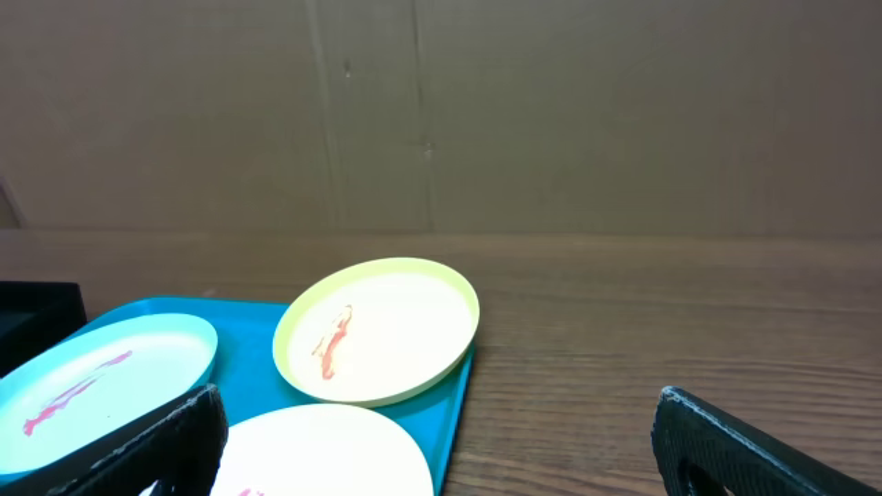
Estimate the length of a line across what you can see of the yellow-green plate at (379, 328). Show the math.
Physical size ≈ 18.0 cm
Opposite edges: (278, 366), (478, 299)
Apparent size = √((478 − 278)² + (366 − 299)²) = 211 px
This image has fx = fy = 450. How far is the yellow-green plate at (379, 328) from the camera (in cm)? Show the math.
Depth = focal length × physical size / apparent size = 450 × 18.0 / 211 = 38.4 cm
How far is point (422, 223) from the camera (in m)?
0.66
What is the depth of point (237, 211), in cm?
72.9
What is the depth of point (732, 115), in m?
0.51
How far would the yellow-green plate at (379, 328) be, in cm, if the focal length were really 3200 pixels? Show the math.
Depth = focal length × physical size / apparent size = 3200 × 18.0 / 211 = 273.0 cm
